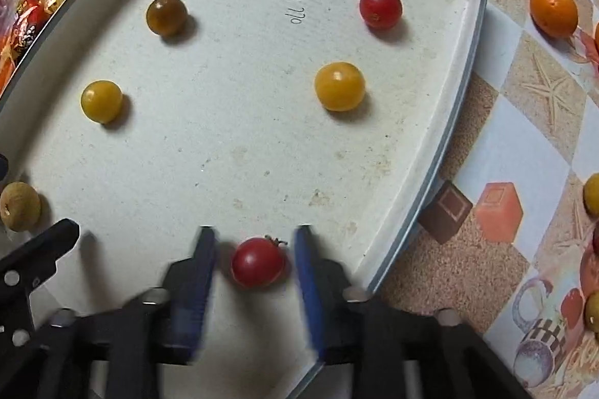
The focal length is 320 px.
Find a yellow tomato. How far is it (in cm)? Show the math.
Position in the image: (339, 81)
Edges: (314, 86), (365, 86)
Apparent size = 365 - 314 = 51 px
Actual size ≈ 2.1 cm
Depth = focal length * actual size / apparent size = 320 * 2.1 / 51 = 13.2 cm
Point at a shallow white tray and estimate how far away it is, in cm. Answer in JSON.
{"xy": [228, 141], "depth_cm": 14.3}
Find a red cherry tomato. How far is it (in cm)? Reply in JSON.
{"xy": [382, 9], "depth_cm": 13.0}
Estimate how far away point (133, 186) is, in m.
0.15
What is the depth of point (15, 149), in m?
0.16
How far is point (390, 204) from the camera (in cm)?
12.6
